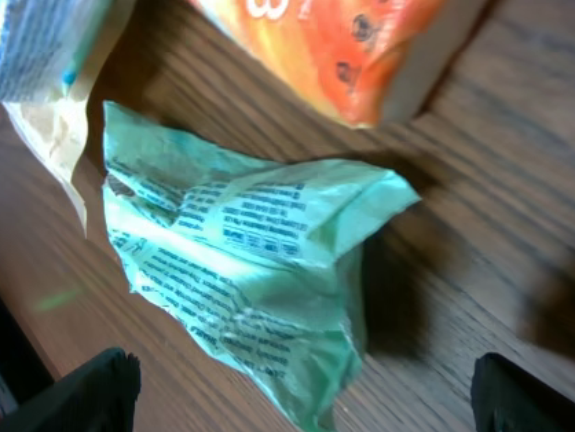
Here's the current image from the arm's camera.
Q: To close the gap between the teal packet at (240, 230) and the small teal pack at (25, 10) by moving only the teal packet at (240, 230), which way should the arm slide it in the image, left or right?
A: left
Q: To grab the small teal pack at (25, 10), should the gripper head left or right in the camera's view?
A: left
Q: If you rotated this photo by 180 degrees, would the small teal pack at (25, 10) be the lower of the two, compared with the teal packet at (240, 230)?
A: yes
